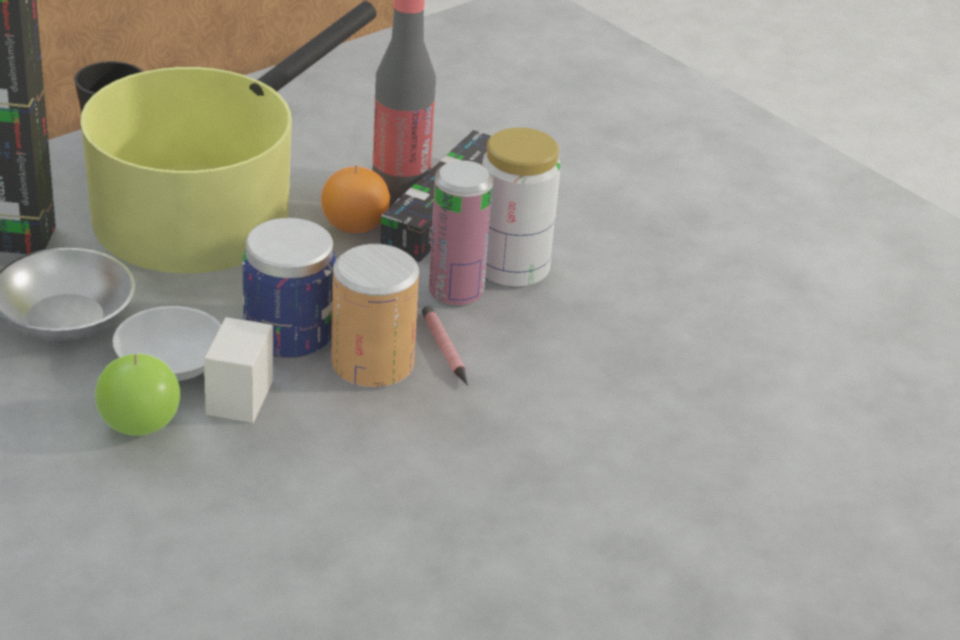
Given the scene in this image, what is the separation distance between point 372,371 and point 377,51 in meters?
0.633

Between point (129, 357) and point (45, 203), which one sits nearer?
point (129, 357)

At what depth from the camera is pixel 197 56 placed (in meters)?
2.360

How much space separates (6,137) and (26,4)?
131mm

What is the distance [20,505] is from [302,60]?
0.591 m

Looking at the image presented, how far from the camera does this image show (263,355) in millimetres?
1583

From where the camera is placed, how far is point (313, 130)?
198.9 centimetres

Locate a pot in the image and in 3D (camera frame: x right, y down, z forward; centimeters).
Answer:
(195, 139), at (-29.3, -18.6, 189.2)

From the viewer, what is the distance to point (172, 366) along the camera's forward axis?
1.637 metres

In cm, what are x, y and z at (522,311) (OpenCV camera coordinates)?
(4.0, -0.8, 174.5)

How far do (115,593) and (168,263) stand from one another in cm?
43.0

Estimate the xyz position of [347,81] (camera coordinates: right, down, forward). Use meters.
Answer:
(-0.150, -0.270, 2.080)

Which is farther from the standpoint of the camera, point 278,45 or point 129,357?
point 278,45

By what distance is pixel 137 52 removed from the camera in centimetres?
229.2

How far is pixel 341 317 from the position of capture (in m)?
1.601

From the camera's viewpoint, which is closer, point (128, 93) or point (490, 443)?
point (490, 443)

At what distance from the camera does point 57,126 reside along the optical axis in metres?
2.266

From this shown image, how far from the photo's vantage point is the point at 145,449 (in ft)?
5.086
